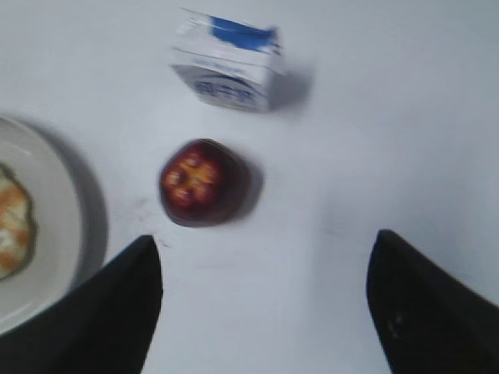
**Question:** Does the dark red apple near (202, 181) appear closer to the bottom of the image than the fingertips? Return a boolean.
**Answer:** false

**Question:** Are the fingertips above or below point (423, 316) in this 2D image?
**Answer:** above

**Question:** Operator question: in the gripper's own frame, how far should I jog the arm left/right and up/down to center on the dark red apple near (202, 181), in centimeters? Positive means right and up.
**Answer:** (-4.0, -4.1)

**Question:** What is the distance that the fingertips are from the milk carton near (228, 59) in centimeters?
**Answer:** 17.3

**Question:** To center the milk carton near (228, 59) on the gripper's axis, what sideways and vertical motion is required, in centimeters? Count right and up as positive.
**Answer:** (-2.0, 3.6)

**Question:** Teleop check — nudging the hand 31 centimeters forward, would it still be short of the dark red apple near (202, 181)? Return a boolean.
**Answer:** false

